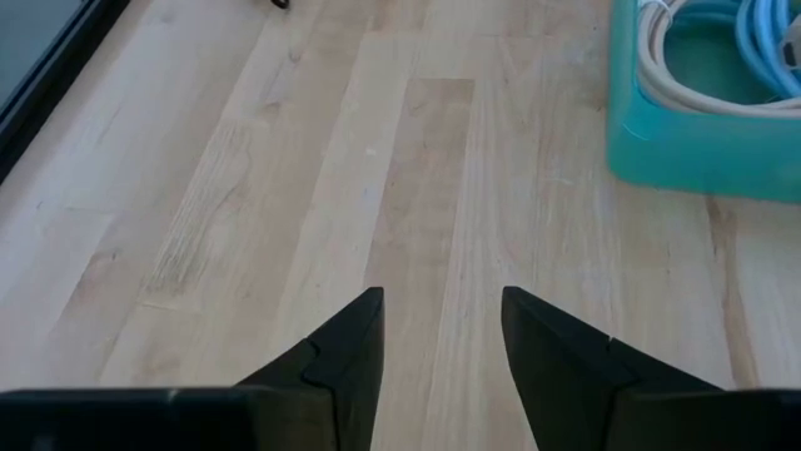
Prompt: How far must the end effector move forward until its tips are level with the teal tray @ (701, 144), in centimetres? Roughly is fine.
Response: Roughly 11 centimetres

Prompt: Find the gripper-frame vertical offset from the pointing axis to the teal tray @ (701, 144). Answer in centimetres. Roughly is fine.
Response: Up: 3 centimetres

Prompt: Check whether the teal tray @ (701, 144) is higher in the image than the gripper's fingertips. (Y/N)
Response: Y

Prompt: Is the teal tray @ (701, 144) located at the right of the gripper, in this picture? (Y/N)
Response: Y

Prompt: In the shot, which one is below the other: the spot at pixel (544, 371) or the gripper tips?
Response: The spot at pixel (544, 371)

